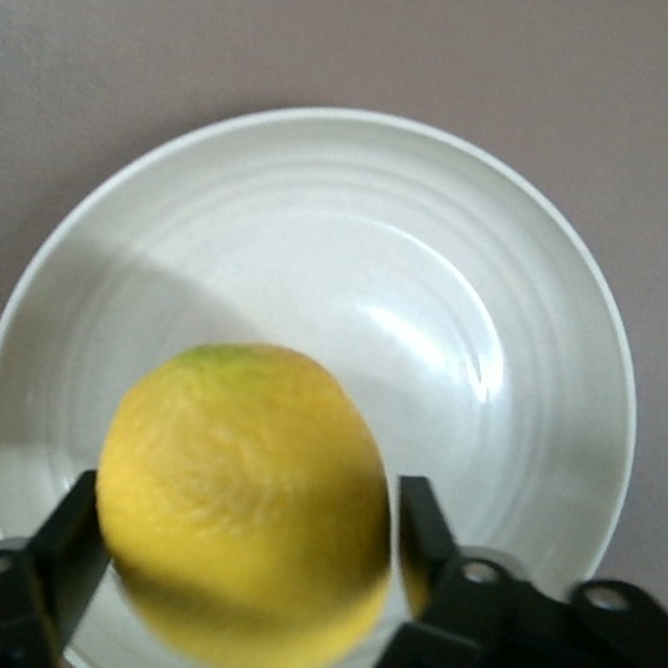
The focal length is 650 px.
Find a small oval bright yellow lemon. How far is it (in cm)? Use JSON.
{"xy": [242, 493], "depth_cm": 12.0}
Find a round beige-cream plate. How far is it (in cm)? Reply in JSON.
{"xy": [458, 250], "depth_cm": 20.4}
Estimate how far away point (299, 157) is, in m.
0.19
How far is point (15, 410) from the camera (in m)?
0.19
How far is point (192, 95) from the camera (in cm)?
20.1
